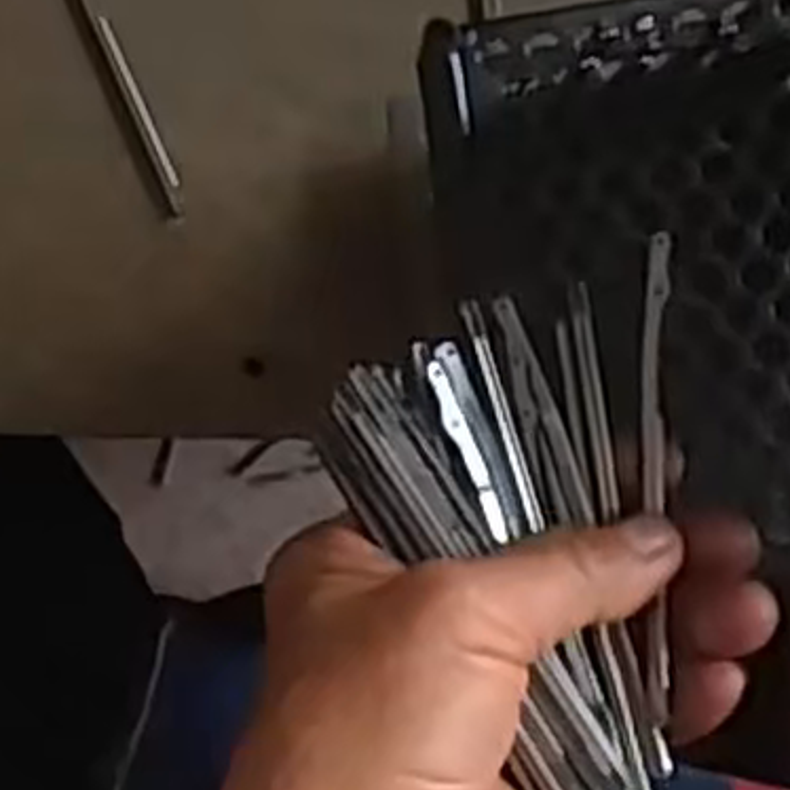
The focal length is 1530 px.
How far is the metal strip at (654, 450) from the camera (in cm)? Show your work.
Edges: (657, 234), (654, 722)
Actual size ≈ 10.6 cm
Size in the image = √((657 - 654)² + (722 - 234)²) = 488 px
Depth = focal length × actual size / size in the image = 1530 × 10.6 / 488 = 33.2 cm
